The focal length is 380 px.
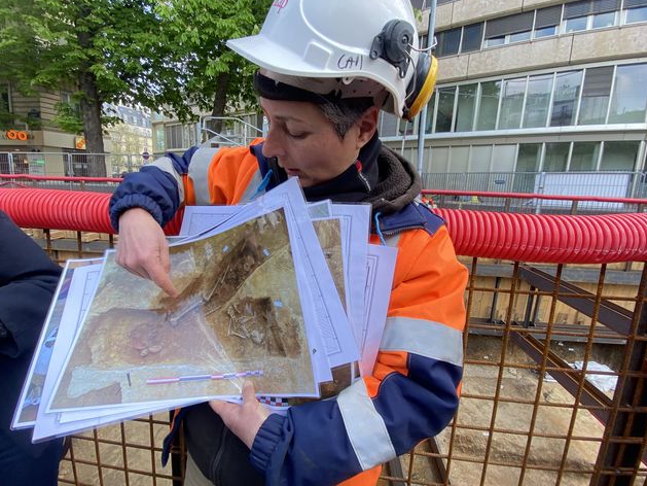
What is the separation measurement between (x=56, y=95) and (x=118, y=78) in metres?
15.2

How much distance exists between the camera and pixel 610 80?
15699 millimetres

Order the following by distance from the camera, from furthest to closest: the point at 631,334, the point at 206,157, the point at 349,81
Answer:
the point at 631,334
the point at 206,157
the point at 349,81

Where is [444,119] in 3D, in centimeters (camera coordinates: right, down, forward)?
(640, -651, 1995)

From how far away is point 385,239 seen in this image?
96 centimetres

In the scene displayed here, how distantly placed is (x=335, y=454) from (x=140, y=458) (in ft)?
10.1

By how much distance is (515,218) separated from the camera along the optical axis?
137cm

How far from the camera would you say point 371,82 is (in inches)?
36.4

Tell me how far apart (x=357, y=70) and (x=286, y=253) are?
45 centimetres

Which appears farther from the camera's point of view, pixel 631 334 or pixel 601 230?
pixel 631 334

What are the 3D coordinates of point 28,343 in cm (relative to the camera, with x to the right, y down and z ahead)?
(-100, 34, 125)

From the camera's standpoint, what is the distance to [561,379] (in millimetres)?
2748

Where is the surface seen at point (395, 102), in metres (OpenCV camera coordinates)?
(0.19, -0.36, 0.97)

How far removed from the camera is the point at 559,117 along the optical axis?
55.1 feet

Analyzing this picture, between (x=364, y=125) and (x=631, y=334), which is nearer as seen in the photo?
(x=364, y=125)

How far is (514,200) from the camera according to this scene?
35.1 feet

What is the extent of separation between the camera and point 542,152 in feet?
56.5

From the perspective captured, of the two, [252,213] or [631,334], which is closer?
[252,213]

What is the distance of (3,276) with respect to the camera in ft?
4.16

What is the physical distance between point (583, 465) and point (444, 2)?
21678 millimetres

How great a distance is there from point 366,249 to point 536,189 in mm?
16984

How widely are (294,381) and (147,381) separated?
332 millimetres

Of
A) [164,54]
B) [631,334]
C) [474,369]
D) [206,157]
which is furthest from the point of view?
[164,54]
